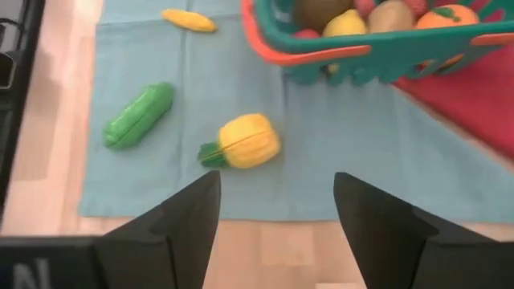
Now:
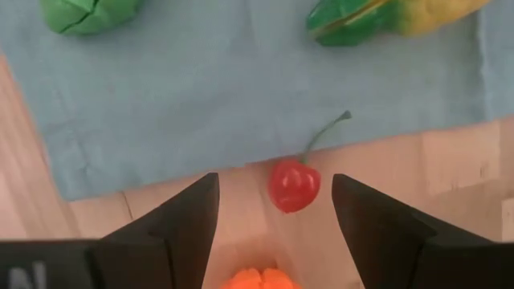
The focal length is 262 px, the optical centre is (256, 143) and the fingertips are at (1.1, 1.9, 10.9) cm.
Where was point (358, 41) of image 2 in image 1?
[217, 167]
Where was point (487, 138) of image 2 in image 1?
[302, 236]
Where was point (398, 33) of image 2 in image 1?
[233, 166]
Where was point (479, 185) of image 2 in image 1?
[297, 267]
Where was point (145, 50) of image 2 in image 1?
[135, 158]
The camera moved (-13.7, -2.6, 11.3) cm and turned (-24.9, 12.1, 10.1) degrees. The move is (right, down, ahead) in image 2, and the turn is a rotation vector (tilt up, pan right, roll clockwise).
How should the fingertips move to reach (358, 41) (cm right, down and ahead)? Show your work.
In image 1: (217, 167)
Lens distortion: small
With the camera's turn undone = (217, 167) rotated by (24.9, -12.1, -10.1) degrees = (148, 60)
Shift in x = 148 - 358 = -210 px
Pixels from centre = 148 - 256 = -108 px
Depth = (focal length × move right - pixels from centre × move ahead) / shift = (262 × (-13.7) - (-108) × 11.3) / (-210) = (-3589.4 - (-1220.4)) / (-210) = -2369 / (-210) = 11.3 cm
Right of the camera = (x - centre x) × depth / focal length = (358 - 256) × 11.3 / 262 = 4.4 cm
Down from the camera = (y - centre y) × depth / focal length = (41 - 143) × 11.3 / 262 = -4.4 cm
Offset = (right, down, depth) - fingertips = (4.4, -4.4, 11.3) - (1.1, 1.9, 10.9) = (3.3, -6.3, 0.4) cm
Between the fingers? no
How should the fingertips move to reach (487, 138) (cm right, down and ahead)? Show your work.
In image 1: (302, 236)
Lens distortion: small
With the camera's turn undone = (302, 236) rotated by (24.9, -12.1, -10.1) degrees = (250, 114)
Shift in x = 250 - 487 = -237 px
Pixels from centre = 250 - 256 = -6 px
Depth = (focal length × move right - pixels from centre × move ahead) / shift = (262 × (-13.7) - (-6) × 11.3) / (-237) = (-3589.4 - (-67.8)) / (-237) = -3521.6 / (-237) = 14.9 cm
Right of the camera ≈ 13.3 cm
Down from the camera ≈ -0.3 cm
Offset = (right, down, depth) - fingertips = (13.3, -0.3, 14.9) - (1.1, 1.9, 10.9) = (12.2, -2.2, 4.0) cm
Between the fingers? no
